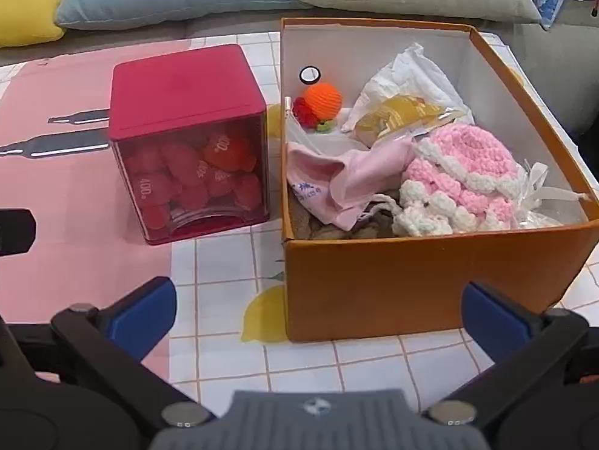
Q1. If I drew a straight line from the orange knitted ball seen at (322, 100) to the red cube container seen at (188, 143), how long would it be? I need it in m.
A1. Roughly 0.189 meters.

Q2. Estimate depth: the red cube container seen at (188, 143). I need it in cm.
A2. Roughly 33.0 centimeters.

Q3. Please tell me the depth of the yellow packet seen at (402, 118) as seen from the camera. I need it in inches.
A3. Roughly 14.8 inches.

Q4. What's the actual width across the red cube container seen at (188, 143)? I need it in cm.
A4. Roughly 11.6 centimeters.

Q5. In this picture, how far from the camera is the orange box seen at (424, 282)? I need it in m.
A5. Roughly 0.272 meters.

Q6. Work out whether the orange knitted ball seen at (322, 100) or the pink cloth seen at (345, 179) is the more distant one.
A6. The orange knitted ball.

